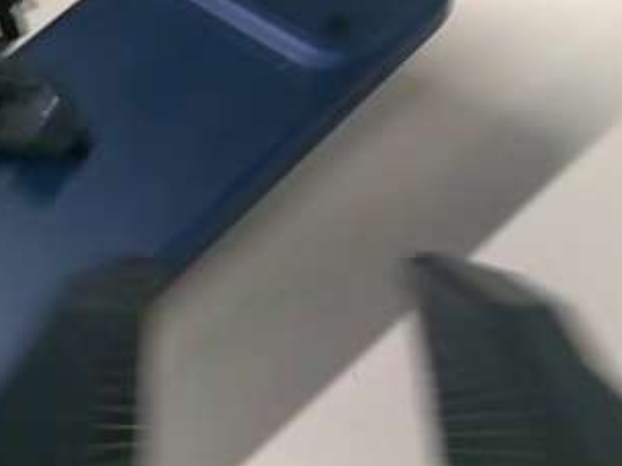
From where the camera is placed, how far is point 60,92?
183 mm

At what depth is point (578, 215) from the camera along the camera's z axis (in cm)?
21.1

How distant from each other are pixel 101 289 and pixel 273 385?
11.1 centimetres

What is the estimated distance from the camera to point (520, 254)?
0.206 m

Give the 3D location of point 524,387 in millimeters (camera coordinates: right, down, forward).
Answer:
(18, 13, 73)

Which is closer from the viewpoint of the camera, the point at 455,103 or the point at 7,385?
the point at 7,385

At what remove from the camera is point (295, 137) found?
0.586 feet

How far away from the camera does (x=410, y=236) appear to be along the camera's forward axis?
0.214m

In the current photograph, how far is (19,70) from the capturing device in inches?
7.29

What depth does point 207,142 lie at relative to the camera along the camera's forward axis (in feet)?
0.584

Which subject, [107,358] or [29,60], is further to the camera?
[29,60]

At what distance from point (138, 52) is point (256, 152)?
4.4cm

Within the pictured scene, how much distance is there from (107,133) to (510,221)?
0.340 feet

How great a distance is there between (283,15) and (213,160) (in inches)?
1.76

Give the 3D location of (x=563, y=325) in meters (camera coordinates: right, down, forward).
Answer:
(0.024, 0.009, 0.082)

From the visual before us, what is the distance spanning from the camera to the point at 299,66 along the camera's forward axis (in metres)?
0.188

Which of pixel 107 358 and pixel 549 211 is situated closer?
pixel 107 358
